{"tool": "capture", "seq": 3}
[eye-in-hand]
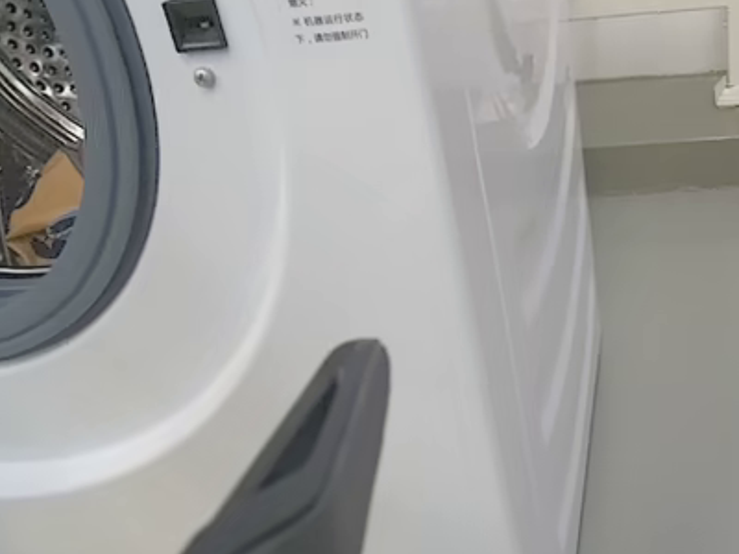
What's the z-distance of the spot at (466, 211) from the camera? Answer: 15.0 inches
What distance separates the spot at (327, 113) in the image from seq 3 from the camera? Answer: 13.9 inches
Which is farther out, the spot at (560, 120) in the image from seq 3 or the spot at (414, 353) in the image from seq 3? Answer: The spot at (560, 120) in the image from seq 3
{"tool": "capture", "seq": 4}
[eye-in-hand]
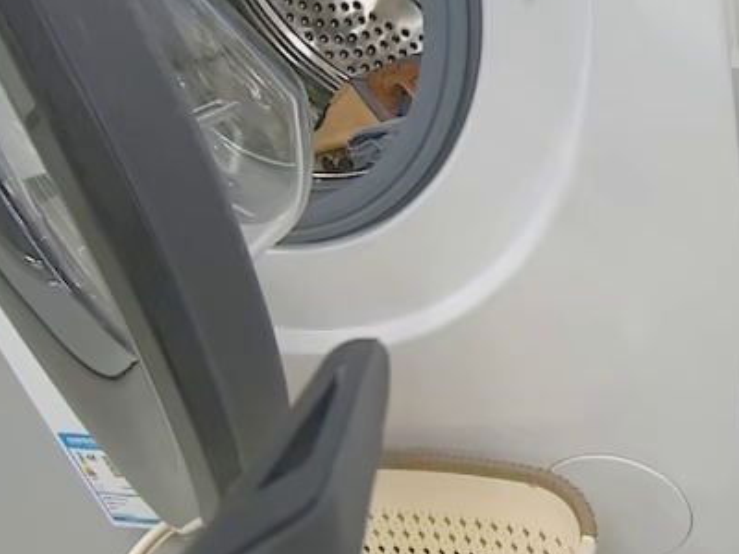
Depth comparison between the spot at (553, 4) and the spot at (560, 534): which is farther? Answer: The spot at (560, 534)
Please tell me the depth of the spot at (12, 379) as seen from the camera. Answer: 46.6 inches
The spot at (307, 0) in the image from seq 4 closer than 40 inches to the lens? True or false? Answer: True
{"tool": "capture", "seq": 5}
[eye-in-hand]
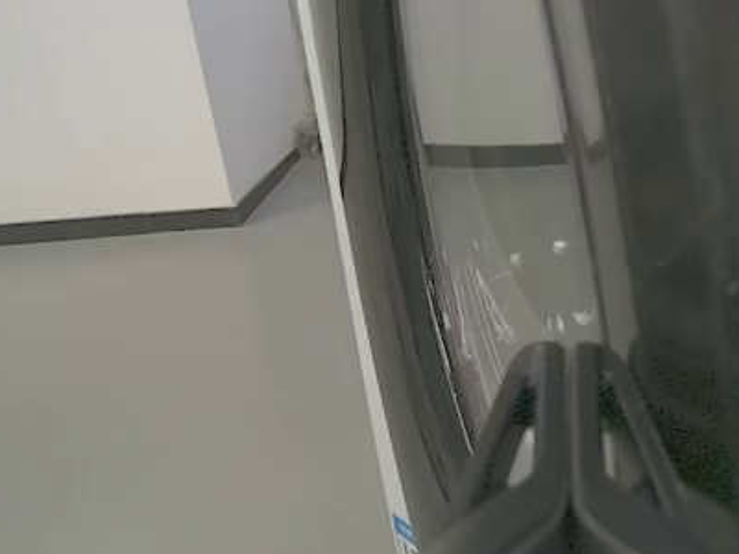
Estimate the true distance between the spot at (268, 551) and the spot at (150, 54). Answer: 40.6 inches
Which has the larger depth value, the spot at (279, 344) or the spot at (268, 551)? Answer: The spot at (279, 344)
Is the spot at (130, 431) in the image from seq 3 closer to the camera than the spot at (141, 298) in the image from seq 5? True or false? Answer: True
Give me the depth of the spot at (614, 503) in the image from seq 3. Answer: 26.8 inches
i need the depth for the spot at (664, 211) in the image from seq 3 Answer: 40.1 inches
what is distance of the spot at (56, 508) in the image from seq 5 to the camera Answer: 37.9 inches
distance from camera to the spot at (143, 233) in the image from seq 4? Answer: 10.2 inches
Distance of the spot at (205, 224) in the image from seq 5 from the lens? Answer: 66.5 inches
